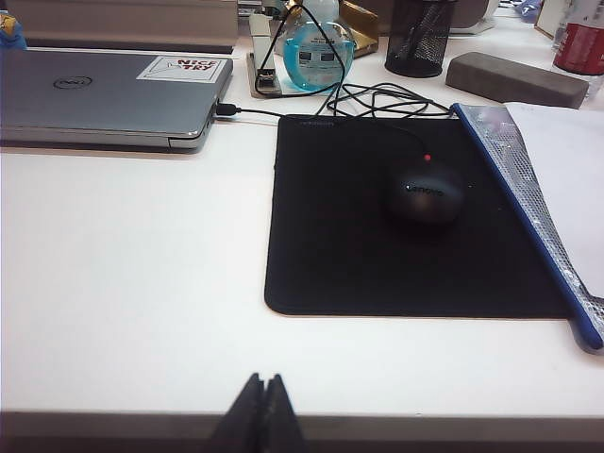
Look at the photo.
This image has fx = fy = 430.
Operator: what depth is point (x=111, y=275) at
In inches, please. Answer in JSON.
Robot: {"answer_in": 11.0}
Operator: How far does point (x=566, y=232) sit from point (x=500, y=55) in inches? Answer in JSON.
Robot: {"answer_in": 20.2}
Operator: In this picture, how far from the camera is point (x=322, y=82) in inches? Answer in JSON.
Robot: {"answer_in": 21.2}
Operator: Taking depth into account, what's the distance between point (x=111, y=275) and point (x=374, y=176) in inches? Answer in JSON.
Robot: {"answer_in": 9.0}
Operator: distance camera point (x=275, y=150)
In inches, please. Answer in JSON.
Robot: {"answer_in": 16.6}
